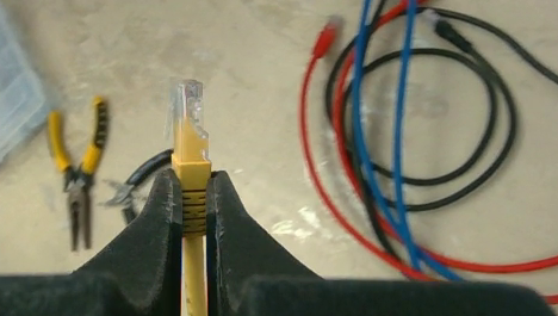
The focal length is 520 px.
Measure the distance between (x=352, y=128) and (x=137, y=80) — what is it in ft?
0.793

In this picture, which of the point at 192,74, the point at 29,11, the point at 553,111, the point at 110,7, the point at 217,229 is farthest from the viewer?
the point at 29,11

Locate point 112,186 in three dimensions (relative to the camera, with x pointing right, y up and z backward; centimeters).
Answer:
(-17.1, -3.0, -51.5)

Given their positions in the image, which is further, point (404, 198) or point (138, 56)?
point (138, 56)

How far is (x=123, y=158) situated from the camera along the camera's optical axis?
518mm

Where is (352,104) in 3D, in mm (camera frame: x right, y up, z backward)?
(56, 43, -420)

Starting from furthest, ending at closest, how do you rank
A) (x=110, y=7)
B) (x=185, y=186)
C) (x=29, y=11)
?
(x=29, y=11), (x=110, y=7), (x=185, y=186)

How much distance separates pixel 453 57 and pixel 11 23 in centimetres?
50.3

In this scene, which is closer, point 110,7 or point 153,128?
point 153,128

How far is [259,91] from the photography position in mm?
482

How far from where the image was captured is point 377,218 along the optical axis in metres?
0.413

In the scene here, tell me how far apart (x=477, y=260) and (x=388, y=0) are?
22.2 centimetres

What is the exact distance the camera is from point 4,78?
560mm

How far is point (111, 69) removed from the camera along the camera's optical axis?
55.2 centimetres

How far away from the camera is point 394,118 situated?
0.434 metres

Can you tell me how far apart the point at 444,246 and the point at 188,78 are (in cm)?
28.6

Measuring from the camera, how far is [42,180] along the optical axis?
0.550 m

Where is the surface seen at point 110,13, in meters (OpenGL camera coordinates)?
(-0.196, 0.168, -0.572)

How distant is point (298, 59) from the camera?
1.560 feet

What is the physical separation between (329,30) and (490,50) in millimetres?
126

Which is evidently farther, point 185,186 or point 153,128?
point 153,128

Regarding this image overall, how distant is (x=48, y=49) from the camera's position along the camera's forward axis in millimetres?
595

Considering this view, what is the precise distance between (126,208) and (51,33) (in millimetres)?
262
